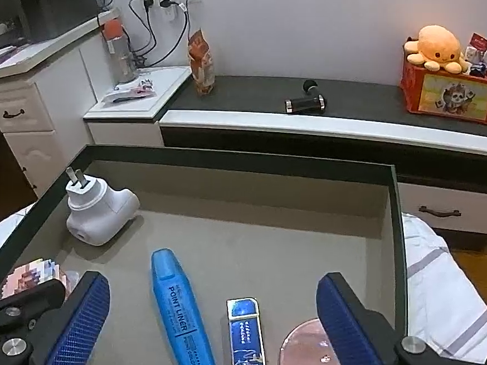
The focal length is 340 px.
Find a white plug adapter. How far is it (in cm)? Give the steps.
Location: (98, 212)
Opposite edges: (66, 200), (128, 224)
Span in pixels = sqrt((128 - 66)^2 + (224 - 200)^2) = 66 px
Real span: about 5.6 cm
Distance = focal length * real span / span in pixels = 340 * 5.6 / 66 = 28.8 cm
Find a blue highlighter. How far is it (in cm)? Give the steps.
Location: (181, 324)
Opposite edges: (161, 322), (199, 310)
Span in pixels = sqrt((199 - 161)^2 + (322 - 310)^2) = 40 px
Real span: about 2.6 cm
Distance = focal length * real span / span in pixels = 340 * 2.6 / 40 = 22.1 cm
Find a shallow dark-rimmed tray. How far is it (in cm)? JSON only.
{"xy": [399, 243], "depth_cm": 18.5}
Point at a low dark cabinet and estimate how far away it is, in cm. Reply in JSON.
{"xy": [329, 126], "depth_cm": 92.4}
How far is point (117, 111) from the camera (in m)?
1.122
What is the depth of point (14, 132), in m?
1.085
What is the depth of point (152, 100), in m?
1.137
